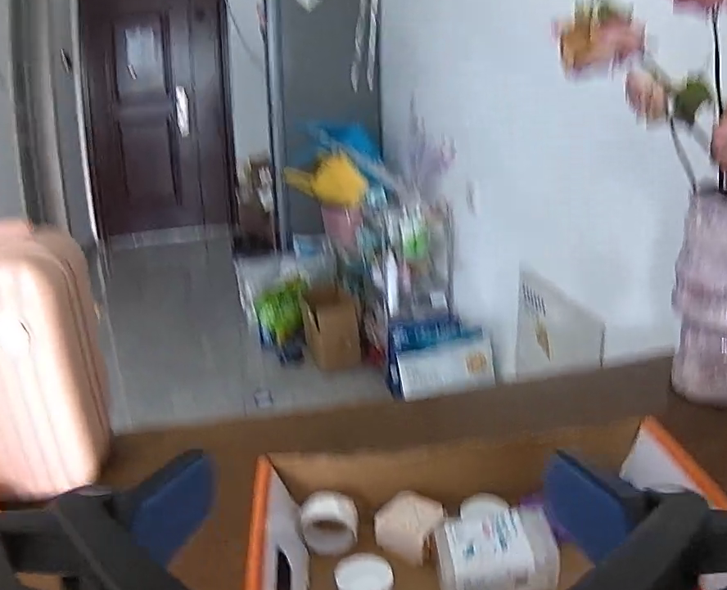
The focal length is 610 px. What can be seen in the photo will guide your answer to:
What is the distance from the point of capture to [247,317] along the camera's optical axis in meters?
2.85

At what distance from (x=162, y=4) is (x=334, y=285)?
2919 millimetres

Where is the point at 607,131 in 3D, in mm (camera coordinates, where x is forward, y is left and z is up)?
(1155, -496, 338)

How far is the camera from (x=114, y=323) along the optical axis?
3.01 metres

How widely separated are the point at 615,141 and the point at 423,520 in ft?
3.17

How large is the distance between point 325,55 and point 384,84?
324 mm

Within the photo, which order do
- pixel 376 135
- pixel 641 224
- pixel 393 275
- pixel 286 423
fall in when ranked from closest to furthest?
1. pixel 286 423
2. pixel 641 224
3. pixel 393 275
4. pixel 376 135

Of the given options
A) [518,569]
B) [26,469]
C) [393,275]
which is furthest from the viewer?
[393,275]

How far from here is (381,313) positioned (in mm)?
2186

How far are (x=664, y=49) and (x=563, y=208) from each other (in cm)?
51.4

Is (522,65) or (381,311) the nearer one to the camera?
(522,65)

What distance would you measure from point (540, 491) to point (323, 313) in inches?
72.98

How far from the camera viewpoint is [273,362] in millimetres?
2509

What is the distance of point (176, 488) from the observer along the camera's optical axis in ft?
0.39

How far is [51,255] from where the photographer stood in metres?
0.47

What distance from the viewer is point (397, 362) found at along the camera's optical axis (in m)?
1.84

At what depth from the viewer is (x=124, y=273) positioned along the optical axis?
12.468 feet

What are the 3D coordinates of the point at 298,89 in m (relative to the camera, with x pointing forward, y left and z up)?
(2.857, 0.320, 0.999)

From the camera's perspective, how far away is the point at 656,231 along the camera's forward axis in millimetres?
1041

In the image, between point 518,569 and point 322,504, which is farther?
point 322,504

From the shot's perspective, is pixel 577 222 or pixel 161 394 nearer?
pixel 577 222

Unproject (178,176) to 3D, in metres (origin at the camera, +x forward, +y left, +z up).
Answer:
(4.457, 1.411, 0.903)

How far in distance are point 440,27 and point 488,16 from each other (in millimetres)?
422
